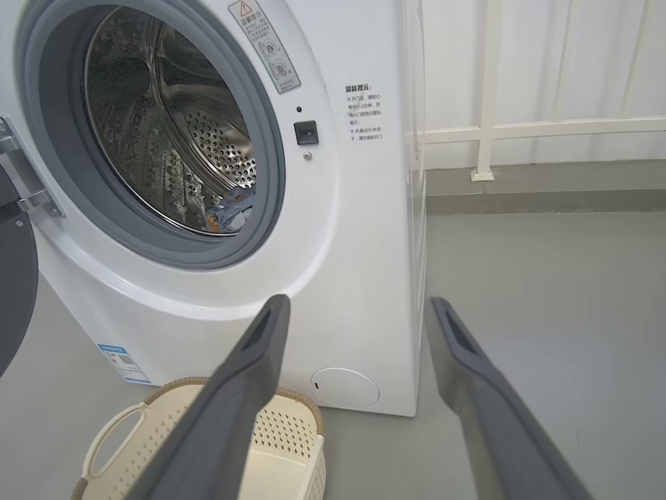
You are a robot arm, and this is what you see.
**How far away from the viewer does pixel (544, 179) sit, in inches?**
41.7

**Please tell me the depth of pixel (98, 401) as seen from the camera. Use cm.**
67.1

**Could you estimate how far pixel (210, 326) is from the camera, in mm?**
499

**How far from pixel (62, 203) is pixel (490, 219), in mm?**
1026

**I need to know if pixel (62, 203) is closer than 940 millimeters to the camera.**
yes

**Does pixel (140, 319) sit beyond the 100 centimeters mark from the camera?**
no

